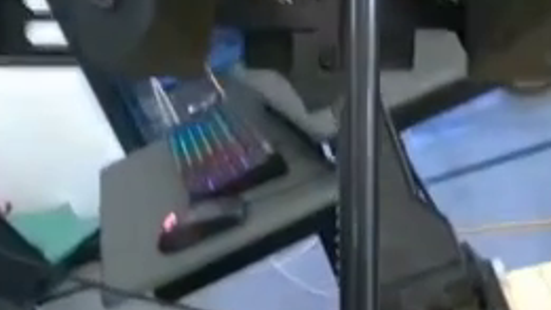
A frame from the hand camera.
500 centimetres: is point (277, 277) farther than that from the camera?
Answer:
no
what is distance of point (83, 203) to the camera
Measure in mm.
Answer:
It's 3818 millimetres away.
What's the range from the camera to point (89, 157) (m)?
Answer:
Estimated at 3.769 metres.
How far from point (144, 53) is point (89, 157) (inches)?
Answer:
About 147.5 inches, straight-line.
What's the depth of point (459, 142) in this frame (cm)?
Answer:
Point (459, 142) sits about 331.9 centimetres away.
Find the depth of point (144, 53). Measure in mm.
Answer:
That's 153 millimetres.
